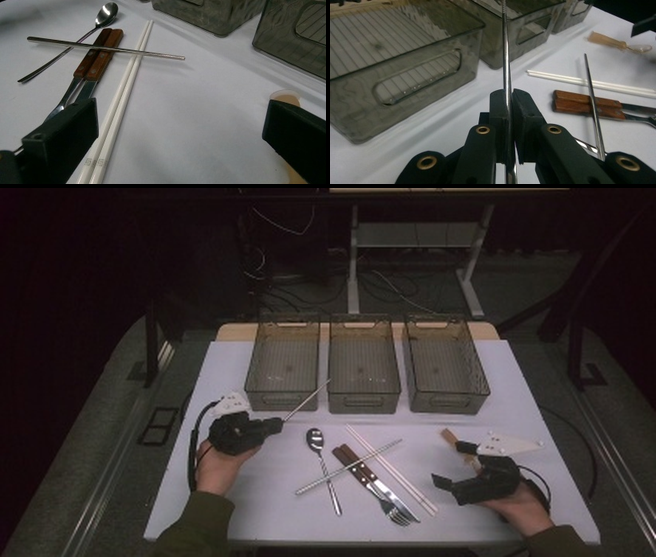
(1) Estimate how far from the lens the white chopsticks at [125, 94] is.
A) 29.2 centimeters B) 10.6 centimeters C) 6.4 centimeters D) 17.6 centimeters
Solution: D
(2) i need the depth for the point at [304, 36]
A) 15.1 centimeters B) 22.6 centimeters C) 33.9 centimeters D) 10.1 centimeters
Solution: A
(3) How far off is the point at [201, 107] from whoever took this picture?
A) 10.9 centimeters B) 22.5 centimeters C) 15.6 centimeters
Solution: C
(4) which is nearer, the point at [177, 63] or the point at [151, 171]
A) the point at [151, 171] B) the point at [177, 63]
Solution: A
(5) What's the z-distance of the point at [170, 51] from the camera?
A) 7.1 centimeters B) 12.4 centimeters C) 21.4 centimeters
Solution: C
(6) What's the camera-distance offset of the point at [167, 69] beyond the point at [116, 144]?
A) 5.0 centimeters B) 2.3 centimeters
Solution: A
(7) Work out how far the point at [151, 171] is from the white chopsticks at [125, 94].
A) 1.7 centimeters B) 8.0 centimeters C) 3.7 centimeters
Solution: B
